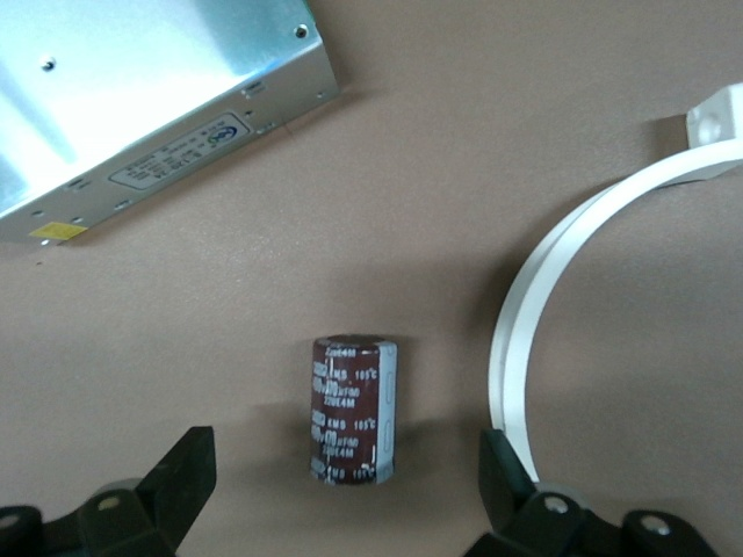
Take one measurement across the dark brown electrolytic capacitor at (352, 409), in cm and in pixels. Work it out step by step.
Physical size ≈ 2.8 cm
Edges: (312, 409), (395, 411)
Size in pixels = √((395 − 312)² + (411 − 409)²) = 83 px
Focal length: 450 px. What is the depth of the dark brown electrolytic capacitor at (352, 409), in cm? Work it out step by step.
Distance = focal length × physical size ÷ size in pixels = 450 × 2.8 ÷ 83 = 15.2 cm
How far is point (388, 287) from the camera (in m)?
0.172
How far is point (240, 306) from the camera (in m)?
0.175
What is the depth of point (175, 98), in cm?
13.6
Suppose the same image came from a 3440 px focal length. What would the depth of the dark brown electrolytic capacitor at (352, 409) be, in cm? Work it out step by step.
Distance = focal length × physical size ÷ size in pixels = 3440 × 2.8 ÷ 83 = 116.0 cm
